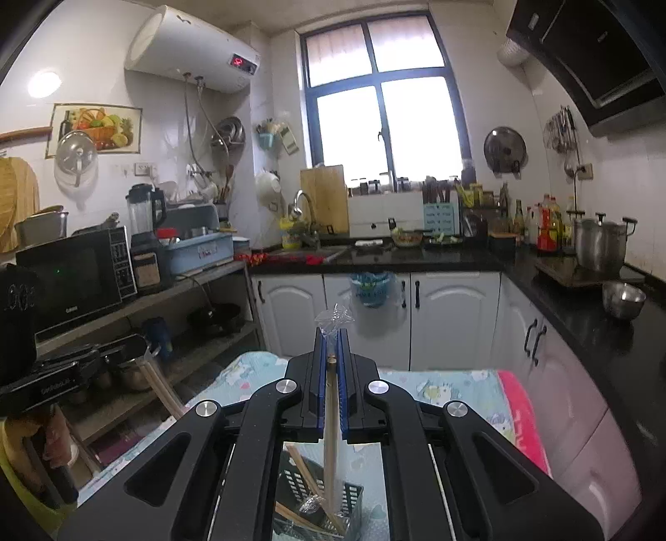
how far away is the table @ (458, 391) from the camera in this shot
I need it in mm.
487
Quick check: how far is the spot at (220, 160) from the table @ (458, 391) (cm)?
175.6
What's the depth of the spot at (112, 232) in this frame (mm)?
629
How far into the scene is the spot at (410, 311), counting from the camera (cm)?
110.3
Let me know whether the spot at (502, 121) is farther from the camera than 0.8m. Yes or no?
Yes.
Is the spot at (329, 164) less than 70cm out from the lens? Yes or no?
No.
